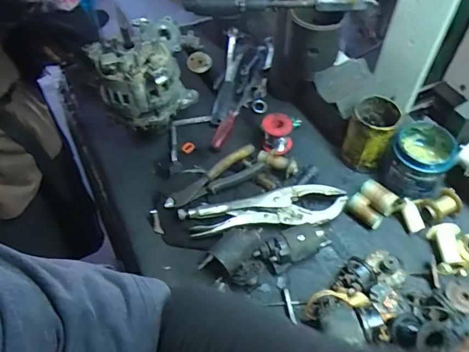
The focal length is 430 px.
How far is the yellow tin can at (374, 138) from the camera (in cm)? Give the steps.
Edge pixels: (383, 96), (355, 170)
Physical size ≈ 13.4 cm
Size in the image = √((383 - 355)² + (170 - 96)²) = 79 px
Depth = focal length × physical size / size in the image = 430 × 13.4 / 79 = 72.9 cm
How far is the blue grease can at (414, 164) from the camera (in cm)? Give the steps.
Edge pixels: (441, 126), (396, 194)
Physical size ≈ 13.1 cm
Size in the image = √((441 - 396)² + (194 - 126)²) = 82 px
Depth = focal length × physical size / size in the image = 430 × 13.1 / 82 = 68.7 cm
